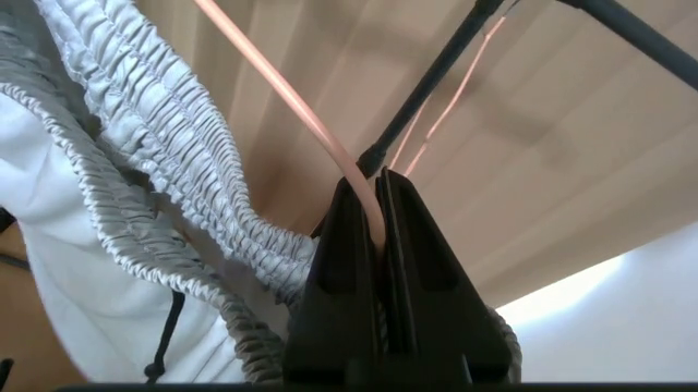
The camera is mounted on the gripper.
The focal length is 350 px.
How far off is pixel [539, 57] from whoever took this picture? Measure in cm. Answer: 70.6 cm, roughly.
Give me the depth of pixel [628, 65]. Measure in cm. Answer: It's 69.5 cm away.
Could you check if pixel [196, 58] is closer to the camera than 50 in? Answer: yep
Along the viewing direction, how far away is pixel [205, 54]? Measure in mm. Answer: I'd estimate 782 mm.
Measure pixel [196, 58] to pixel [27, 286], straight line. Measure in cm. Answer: Roughly 69.9 cm in a straight line.
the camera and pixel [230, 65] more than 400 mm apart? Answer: yep
